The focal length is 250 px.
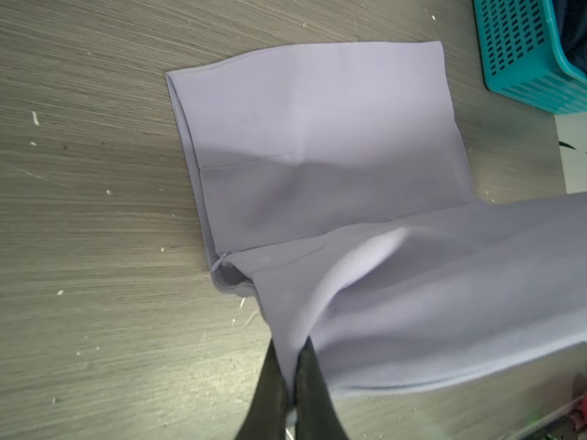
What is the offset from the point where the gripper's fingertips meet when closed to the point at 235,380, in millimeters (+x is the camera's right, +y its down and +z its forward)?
(-47, 83, 121)

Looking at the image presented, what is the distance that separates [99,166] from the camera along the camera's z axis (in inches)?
7.40

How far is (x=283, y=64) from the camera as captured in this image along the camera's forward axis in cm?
26.6

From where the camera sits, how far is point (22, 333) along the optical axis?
16.3cm

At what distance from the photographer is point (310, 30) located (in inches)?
11.33

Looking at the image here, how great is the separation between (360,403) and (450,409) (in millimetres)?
144

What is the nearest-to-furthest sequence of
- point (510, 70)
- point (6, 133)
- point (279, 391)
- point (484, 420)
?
point (279, 391) < point (6, 133) < point (484, 420) < point (510, 70)

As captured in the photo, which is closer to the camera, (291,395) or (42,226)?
(291,395)

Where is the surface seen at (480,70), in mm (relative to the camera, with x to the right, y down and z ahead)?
(337, -253, 442)

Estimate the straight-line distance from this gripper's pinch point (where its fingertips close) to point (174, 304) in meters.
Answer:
0.144

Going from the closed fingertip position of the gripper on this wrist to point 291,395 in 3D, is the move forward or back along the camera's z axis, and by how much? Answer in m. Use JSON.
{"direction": "back", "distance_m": 0.026}

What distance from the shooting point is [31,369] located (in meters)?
0.164

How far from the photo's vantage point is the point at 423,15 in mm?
386

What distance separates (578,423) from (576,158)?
50.3cm

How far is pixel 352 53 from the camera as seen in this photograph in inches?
12.25

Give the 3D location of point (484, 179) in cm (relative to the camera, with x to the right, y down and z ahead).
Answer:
(31.3, -6.3, 40.8)

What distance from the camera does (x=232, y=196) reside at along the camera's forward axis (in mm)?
229

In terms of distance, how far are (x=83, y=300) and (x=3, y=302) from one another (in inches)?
1.67

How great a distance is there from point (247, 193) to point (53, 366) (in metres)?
0.181

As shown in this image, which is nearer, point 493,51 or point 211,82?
point 211,82

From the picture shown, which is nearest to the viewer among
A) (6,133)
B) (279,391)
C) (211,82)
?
(279,391)

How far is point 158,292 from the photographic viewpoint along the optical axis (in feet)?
0.649

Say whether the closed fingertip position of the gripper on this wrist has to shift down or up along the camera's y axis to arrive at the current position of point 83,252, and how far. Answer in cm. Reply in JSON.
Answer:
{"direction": "up", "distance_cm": 2.5}

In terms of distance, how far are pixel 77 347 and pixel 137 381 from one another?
4.8 centimetres

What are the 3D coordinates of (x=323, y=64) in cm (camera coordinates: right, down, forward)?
(3.6, -17.4, 28.9)

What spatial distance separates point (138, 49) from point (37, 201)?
14.0 cm

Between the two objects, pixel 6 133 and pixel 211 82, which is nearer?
pixel 6 133
